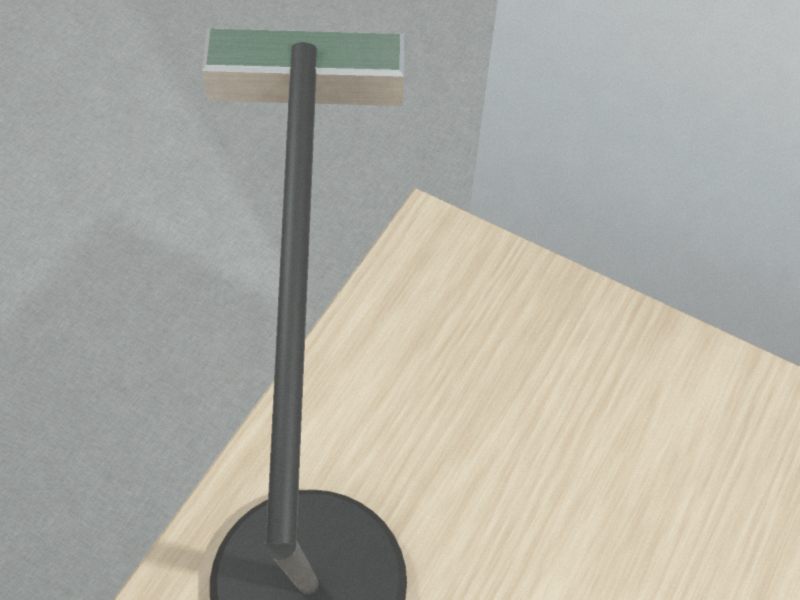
By how much does the camera's distance to the spot at pixel (x=387, y=171) exceed its distance to the spot at pixel (x=96, y=470) (millimeters)? 337
So how far away from us is the spot at pixel (x=498, y=60) in this picture (millimeters)? 891
Please estimate how far the spot at pixel (x=367, y=527) lies from the spot at pixel (x=498, y=60). In millimeters, please. 404
